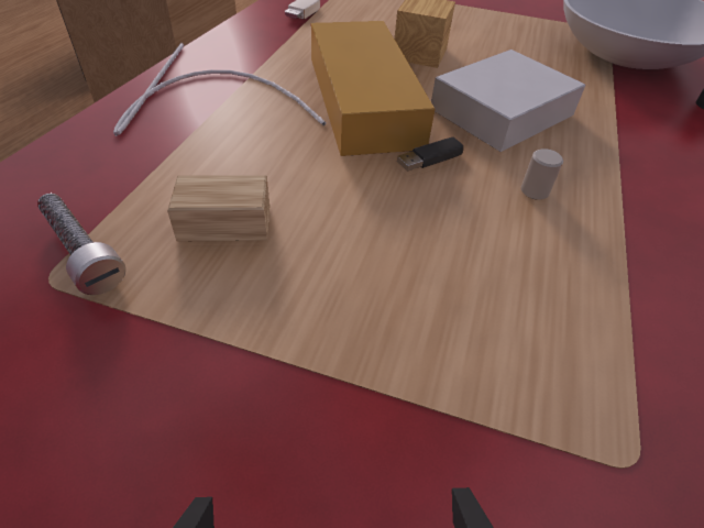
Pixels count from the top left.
<question>Straight-line distance, the block at x=220, y=208 to the box at x=505, y=98? Answer in a sentence.</question>
<answer>The actual distance between the block at x=220, y=208 and the box at x=505, y=98 is close to 207 millimetres.</answer>
<question>does the camera sit more than 400 millimetres from the block at x=220, y=208</question>
<answer>nope</answer>
<question>What distance is pixel x=123, y=248 from the camera at? Answer in a sentence.</question>
<answer>The z-distance from the camera to pixel x=123, y=248 is 261 millimetres.</answer>
